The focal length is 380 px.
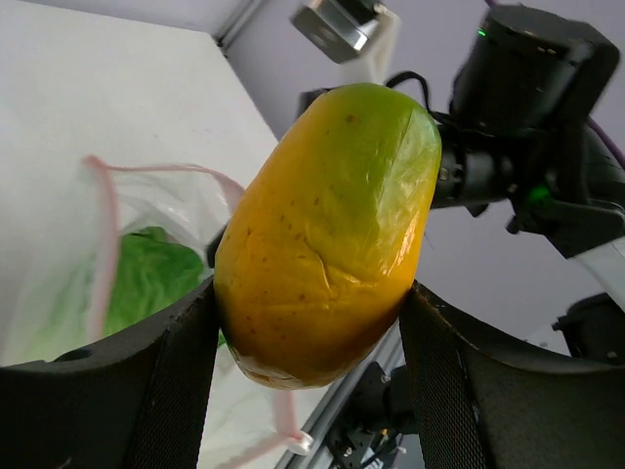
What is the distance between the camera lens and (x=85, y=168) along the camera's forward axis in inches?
18.28

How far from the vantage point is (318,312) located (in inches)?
4.26

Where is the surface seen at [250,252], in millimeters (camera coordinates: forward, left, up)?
(114, 19, -6)

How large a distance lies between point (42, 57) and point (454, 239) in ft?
2.438

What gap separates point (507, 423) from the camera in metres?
0.061

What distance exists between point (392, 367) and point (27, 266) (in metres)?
0.643

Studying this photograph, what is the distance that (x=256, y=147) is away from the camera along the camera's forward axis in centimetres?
76.1

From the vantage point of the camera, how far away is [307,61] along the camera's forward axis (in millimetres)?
795

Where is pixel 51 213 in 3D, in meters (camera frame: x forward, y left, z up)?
(0.409, 0.284, 0.020)

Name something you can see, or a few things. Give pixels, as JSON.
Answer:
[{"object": "pink zipper", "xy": [104, 253]}]

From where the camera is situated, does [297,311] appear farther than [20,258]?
No

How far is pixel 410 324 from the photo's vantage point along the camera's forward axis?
0.121 m

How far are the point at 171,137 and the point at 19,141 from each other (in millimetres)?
212

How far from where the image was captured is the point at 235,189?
0.651 m

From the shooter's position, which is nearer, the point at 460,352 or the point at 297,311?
the point at 460,352

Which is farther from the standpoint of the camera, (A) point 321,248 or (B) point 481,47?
(B) point 481,47

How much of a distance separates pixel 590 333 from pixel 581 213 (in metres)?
0.252

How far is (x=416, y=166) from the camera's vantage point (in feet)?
0.381
